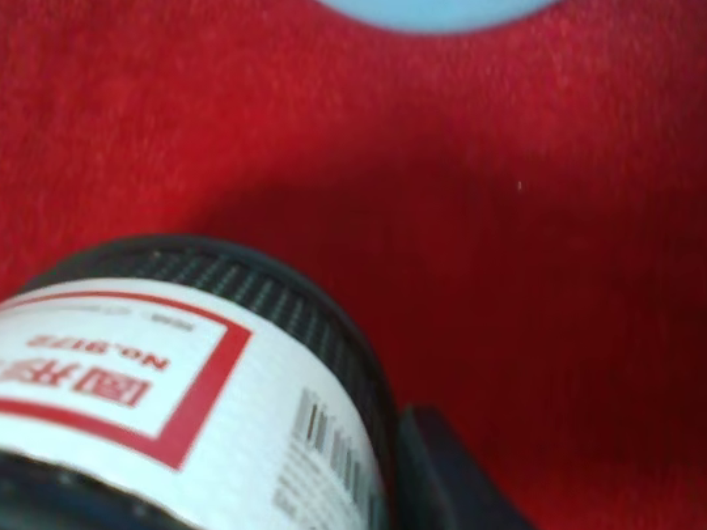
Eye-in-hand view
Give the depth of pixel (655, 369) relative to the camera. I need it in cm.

17.6

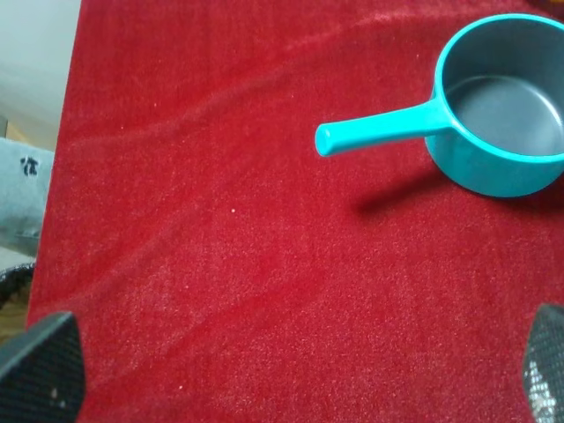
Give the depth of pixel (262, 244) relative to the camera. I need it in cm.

37.6

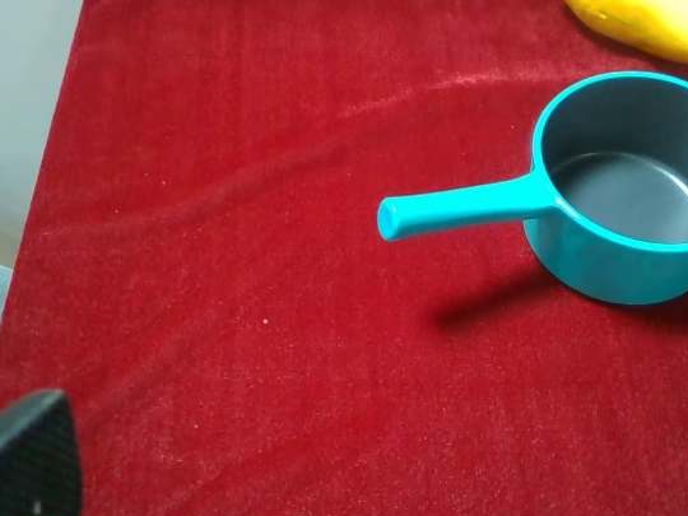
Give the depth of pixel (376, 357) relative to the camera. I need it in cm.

39.5

